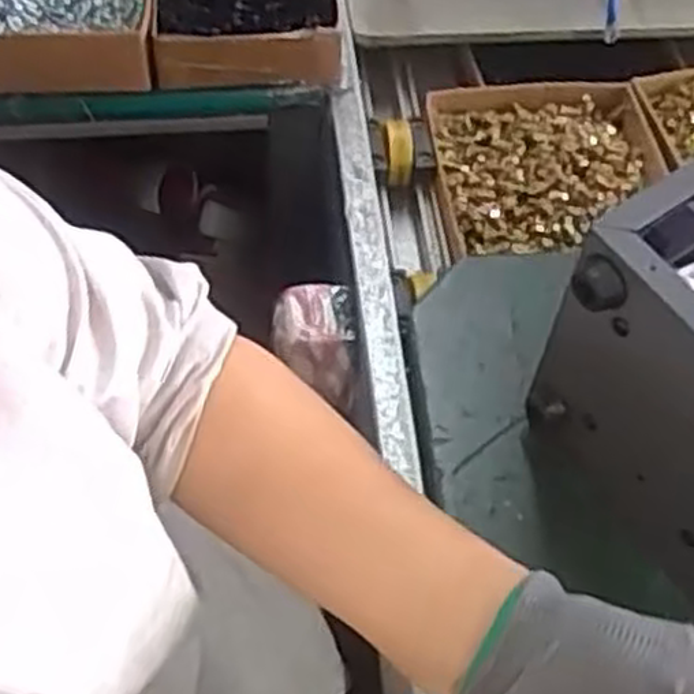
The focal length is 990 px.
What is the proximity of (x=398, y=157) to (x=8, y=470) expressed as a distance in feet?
1.497

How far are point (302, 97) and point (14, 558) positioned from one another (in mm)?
465

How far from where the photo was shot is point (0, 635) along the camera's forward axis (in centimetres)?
31.1

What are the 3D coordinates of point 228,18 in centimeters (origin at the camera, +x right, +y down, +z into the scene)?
(-8.3, -23.2, 69.7)

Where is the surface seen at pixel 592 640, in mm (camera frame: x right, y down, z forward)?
(86, 103, 351)

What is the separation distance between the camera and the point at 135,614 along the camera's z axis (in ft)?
1.224

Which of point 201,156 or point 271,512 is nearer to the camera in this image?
point 271,512

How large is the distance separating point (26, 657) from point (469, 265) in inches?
15.07

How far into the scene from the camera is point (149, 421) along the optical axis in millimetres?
428

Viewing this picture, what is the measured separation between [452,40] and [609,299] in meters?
0.384

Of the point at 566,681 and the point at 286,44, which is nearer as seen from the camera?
the point at 566,681

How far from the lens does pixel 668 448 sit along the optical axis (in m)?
0.467

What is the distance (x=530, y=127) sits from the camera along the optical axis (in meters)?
0.743

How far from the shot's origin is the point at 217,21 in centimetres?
69.4

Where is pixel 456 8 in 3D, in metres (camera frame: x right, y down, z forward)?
(0.084, -0.260, 0.763)

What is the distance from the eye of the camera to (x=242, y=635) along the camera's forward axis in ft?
1.981

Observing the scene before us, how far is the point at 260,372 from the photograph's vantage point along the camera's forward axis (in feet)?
1.477

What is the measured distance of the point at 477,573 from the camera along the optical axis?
0.378 m

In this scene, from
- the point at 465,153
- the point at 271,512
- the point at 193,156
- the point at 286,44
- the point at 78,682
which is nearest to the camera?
the point at 78,682

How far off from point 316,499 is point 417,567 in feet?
0.178

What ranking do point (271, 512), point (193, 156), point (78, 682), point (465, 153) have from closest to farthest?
point (78, 682), point (271, 512), point (465, 153), point (193, 156)

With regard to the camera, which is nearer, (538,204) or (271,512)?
(271,512)
